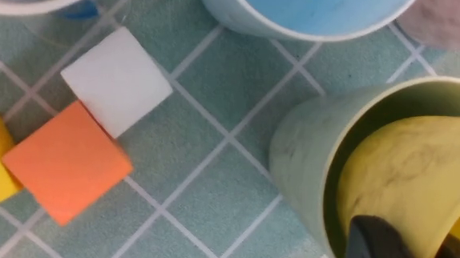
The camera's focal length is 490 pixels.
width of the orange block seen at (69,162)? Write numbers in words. Four centimetres
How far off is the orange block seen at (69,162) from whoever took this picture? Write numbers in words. Twenty centimetres
